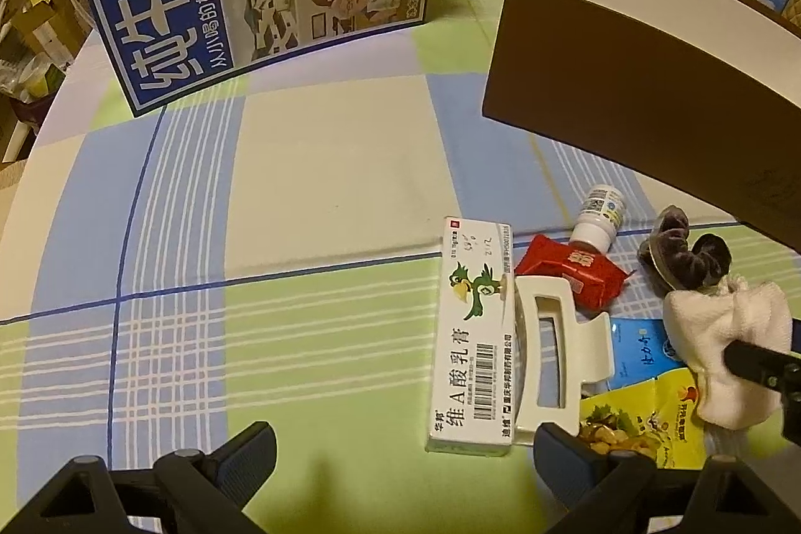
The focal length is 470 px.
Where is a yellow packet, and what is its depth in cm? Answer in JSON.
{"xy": [650, 416], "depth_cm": 22.1}
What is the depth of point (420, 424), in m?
0.226
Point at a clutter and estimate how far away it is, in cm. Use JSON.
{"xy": [471, 416], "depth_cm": 20.2}
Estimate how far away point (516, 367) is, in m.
0.224
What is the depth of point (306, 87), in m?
0.324
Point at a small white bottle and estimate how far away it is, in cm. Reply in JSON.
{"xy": [602, 214], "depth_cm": 25.8}
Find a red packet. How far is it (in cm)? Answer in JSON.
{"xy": [595, 279], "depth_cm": 23.5}
